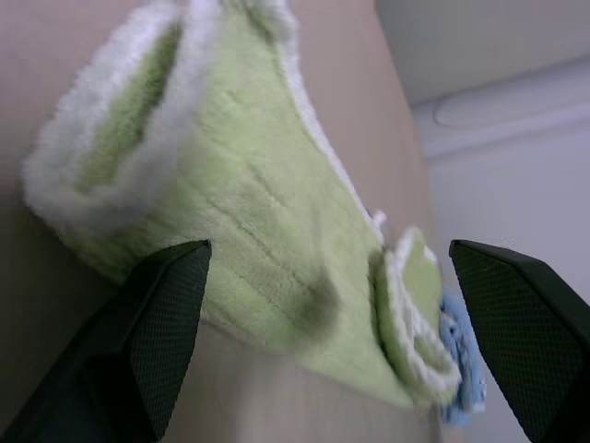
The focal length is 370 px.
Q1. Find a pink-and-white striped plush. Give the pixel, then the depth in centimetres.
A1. Pink-and-white striped plush not found.

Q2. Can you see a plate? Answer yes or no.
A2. No.

Q3. Is the surface at (111, 116) in excess of 10cm from the lens? Answer yes or no.
A3. No.

Q4. Where in the image do you see any towel, and how far from the camera (in centimetres)?
A4. (249, 202), 10.9cm

Q5. The surface at (384, 270) — depth?
A5. 23.3cm.

